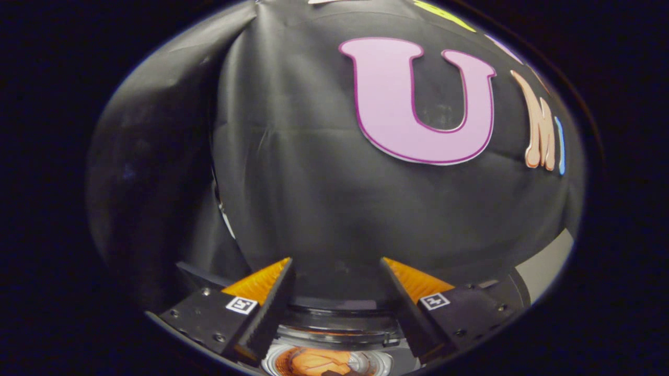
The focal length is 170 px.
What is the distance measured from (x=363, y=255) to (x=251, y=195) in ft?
0.908

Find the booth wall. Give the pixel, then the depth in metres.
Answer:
(313, 172), 0.322 metres

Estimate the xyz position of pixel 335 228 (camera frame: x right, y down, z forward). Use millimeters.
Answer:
(-7, 84, 361)

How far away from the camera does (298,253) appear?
354 mm

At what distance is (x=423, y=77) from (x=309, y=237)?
43.6 cm

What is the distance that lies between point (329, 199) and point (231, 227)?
0.696ft

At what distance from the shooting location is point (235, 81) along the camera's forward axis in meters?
0.184

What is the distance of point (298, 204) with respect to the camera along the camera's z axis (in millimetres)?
339

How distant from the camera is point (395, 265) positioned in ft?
0.411

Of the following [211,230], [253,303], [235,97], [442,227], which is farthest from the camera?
[442,227]

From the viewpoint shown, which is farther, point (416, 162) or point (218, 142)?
point (416, 162)

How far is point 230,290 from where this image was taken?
78 mm

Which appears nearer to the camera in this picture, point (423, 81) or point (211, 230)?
point (423, 81)

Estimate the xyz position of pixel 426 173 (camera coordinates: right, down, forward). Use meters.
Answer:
(0.168, -0.048, 0.296)

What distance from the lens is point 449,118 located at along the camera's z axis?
23.4 centimetres

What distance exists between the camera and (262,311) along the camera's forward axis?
6.3cm

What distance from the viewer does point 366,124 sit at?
278 mm

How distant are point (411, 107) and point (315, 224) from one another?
1.060 feet
